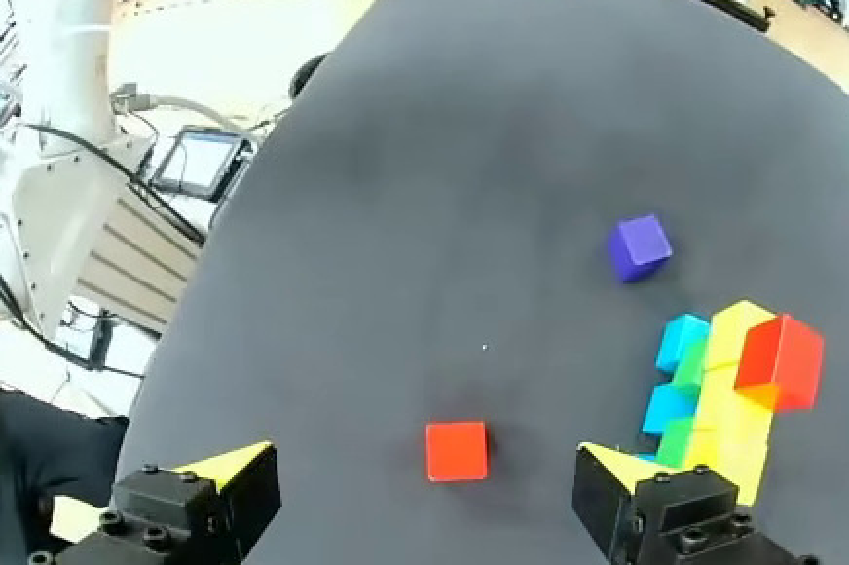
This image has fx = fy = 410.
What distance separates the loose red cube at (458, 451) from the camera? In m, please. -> 0.200 meters
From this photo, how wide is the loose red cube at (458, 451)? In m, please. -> 0.032 meters
